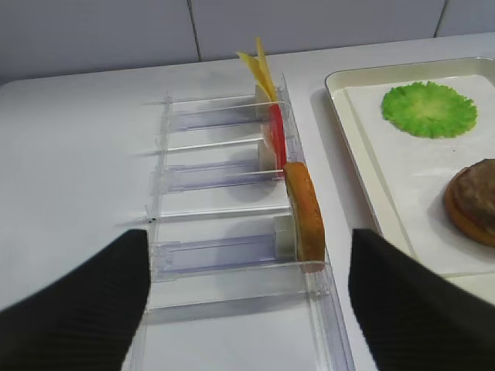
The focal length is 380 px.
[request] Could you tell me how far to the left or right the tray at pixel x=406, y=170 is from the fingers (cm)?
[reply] Probably 18.3cm right.
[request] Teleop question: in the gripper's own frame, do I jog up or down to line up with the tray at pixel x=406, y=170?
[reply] The gripper should go down.
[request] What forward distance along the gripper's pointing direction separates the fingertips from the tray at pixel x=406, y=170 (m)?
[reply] Roughly 0.302m.
